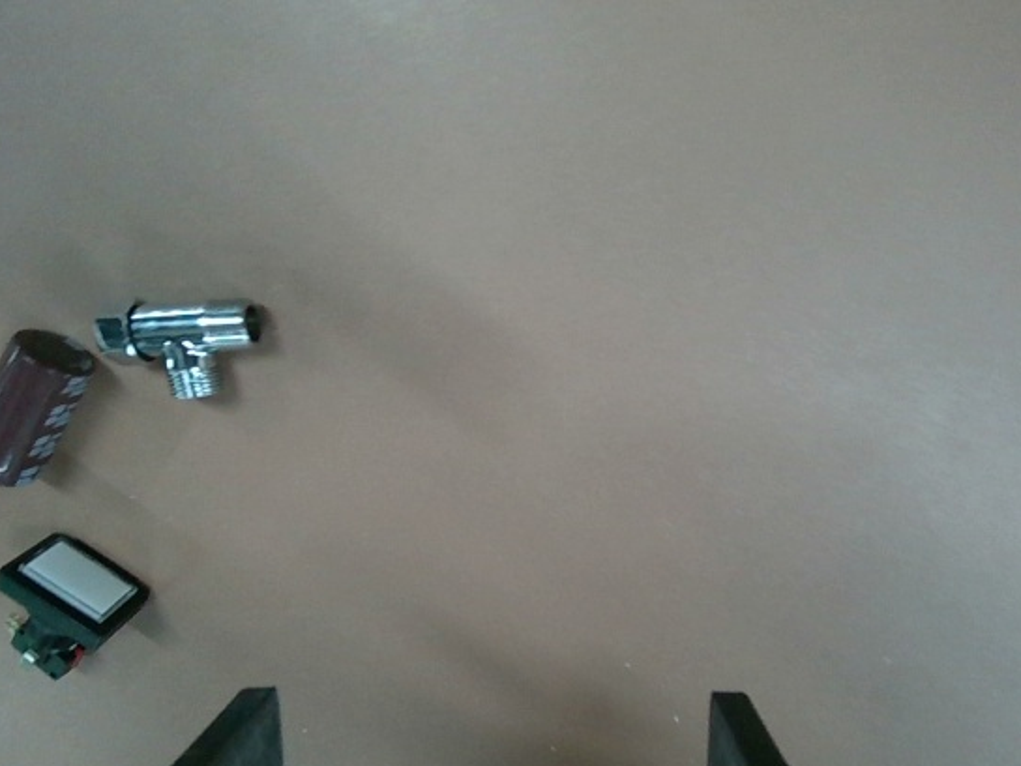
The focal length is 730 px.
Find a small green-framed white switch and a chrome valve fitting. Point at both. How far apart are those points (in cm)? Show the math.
Small green-framed white switch: pixel (68, 600), depth ~ 30.3 cm
Chrome valve fitting: pixel (186, 338), depth ~ 27.7 cm
Gap in the image plane ~ 12.3 cm
Depth gap = 30.3 - 27.7 = 2.6 cm
Straight-line distance = sqrt(gap in the image plane**2 + depth gap**2) = sqrt(12.3**2 + 2.6**2) = 12.6 cm
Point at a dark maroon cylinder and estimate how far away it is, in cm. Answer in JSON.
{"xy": [29, 409], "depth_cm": 28.4}
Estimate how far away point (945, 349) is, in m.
0.276
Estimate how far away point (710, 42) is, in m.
0.252
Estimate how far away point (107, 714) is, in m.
0.355
